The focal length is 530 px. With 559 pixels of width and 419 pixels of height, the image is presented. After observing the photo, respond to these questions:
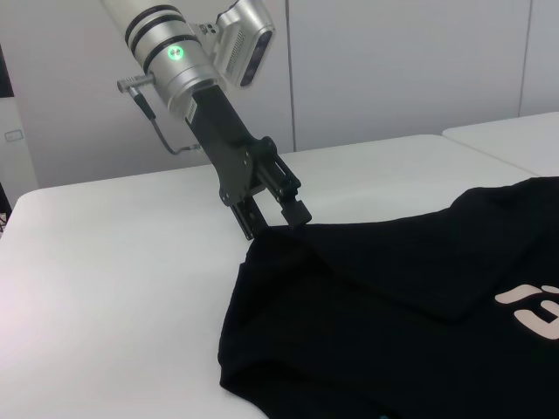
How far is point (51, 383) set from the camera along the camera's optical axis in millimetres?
343

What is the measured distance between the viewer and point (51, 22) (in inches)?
28.65

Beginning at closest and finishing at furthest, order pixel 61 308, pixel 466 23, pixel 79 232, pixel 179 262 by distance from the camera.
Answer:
pixel 61 308 → pixel 179 262 → pixel 79 232 → pixel 466 23

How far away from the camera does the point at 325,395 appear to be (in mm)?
307

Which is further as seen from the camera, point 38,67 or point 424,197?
point 38,67

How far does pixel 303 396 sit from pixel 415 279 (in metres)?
0.153

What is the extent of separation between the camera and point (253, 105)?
2.732ft

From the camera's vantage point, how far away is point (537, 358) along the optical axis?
0.328m

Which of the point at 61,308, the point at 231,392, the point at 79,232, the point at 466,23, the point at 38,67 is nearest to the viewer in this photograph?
the point at 231,392

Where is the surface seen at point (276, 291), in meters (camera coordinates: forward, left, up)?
(0.409, 0.006, -0.063)

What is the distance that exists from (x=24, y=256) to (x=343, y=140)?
0.530 m

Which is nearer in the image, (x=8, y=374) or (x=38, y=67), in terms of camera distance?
(x=8, y=374)

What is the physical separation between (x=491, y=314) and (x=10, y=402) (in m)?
0.320

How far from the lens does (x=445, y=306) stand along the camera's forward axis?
1.261ft

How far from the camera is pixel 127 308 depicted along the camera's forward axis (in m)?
0.421

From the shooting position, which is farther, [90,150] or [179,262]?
[90,150]

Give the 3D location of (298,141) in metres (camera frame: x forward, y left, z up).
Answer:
(0.867, -0.022, 0.113)

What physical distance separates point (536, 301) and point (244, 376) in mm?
217

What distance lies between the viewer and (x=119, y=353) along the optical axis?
36.9 cm

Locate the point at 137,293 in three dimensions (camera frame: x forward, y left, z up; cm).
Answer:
(44.0, 12.2, -6.9)

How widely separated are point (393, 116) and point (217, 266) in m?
0.516

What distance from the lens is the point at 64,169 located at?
0.807 meters

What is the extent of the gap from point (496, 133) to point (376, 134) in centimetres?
18.6
